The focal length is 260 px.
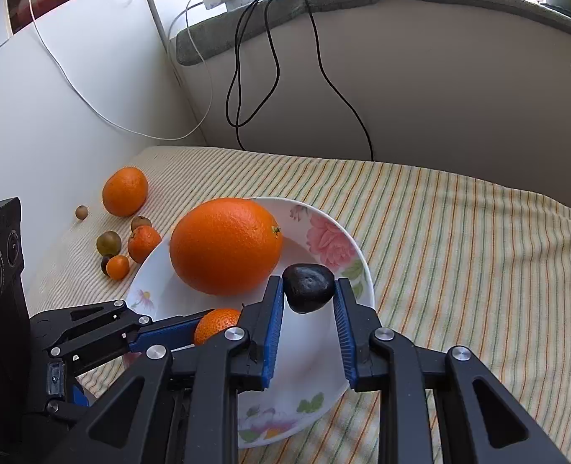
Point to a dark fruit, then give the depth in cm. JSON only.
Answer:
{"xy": [308, 289], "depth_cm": 11.5}

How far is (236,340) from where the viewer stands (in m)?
0.078

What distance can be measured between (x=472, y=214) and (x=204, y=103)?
0.537 m

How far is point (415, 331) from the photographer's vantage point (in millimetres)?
138

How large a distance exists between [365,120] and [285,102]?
13.7cm

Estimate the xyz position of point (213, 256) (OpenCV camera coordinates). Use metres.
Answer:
(-0.042, 0.014, 0.146)

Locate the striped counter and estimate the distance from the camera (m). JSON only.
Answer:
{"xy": [471, 248], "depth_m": 0.158}

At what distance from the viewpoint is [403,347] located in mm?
70

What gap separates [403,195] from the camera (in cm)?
21.2

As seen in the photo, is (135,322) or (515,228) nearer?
(135,322)

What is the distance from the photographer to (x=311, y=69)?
1.075 ft

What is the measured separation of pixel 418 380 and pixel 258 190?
0.238 m

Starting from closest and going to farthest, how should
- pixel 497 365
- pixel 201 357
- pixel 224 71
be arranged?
pixel 201 357 < pixel 497 365 < pixel 224 71

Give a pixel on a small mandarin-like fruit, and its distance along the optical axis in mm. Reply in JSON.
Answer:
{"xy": [143, 242], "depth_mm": 225}

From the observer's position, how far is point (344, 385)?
0.104 metres

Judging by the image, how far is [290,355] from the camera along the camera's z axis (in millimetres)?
141

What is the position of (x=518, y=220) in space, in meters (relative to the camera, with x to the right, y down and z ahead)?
(0.197, -0.007, 0.152)

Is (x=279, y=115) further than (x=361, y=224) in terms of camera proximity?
Yes

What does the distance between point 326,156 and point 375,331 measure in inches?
16.12

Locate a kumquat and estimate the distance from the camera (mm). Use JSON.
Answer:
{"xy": [117, 266], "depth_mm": 233}

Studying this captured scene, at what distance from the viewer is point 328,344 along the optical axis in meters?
0.131
